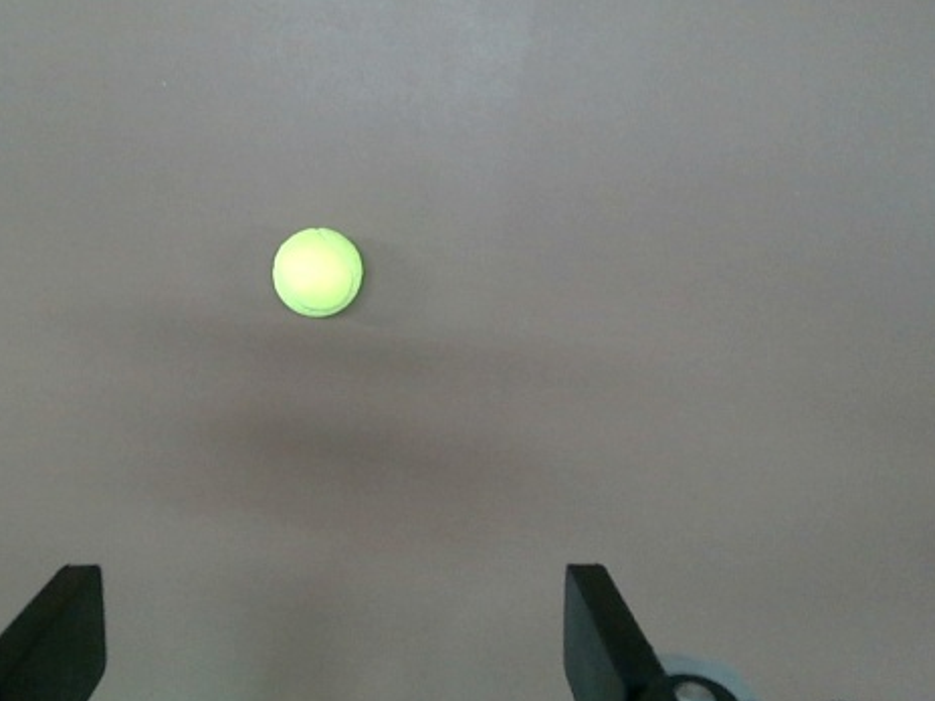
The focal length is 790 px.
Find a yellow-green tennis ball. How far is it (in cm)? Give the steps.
Pixel: (320, 263)
Edge pixels: (273, 272), (362, 272)
Span in the image = 362 − 273 = 89 px
Actual span ≈ 6.5 cm
Depth = focal length × actual span ÷ span in the image = 790 × 6.5 ÷ 89 = 57.7 cm
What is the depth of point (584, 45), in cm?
58.1
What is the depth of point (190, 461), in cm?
64.6
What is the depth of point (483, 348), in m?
0.621
